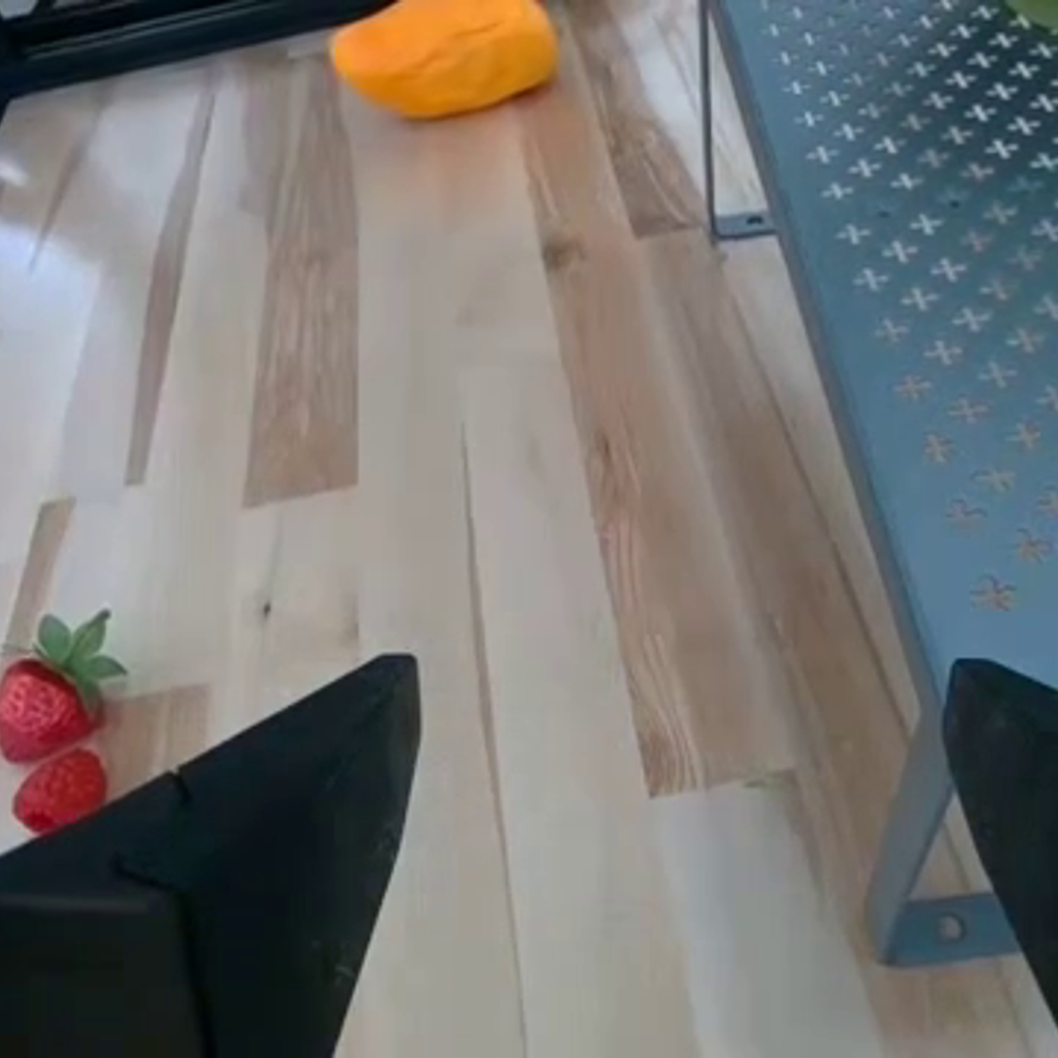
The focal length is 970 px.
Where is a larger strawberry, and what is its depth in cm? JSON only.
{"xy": [48, 692], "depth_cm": 30.4}
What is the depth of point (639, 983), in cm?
25.1
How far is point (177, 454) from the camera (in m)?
0.396
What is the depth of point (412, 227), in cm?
47.1
